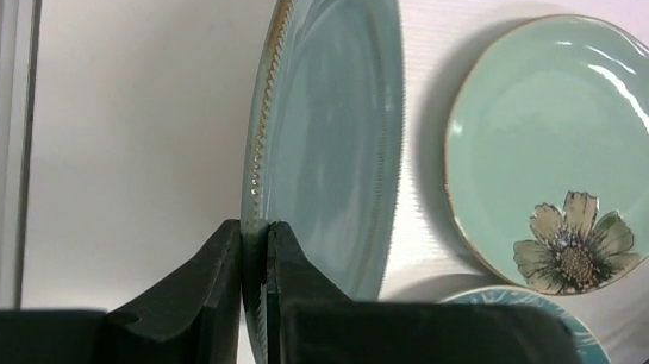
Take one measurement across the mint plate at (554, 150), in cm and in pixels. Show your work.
Real size ≈ 19.4 cm
Opposite edges: (546, 17), (546, 294)
Size in the image = 294 − 17 = 277 px
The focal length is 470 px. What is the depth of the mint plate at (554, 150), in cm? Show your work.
Depth = focal length × real size ÷ size in the image = 470 × 19.4 ÷ 277 = 32.9 cm
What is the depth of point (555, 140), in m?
0.335
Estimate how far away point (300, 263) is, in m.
0.105
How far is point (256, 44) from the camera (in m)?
0.304
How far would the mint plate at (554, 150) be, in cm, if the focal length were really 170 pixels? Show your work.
Depth = focal length × real size ÷ size in the image = 170 × 19.4 ÷ 277 = 11.9 cm
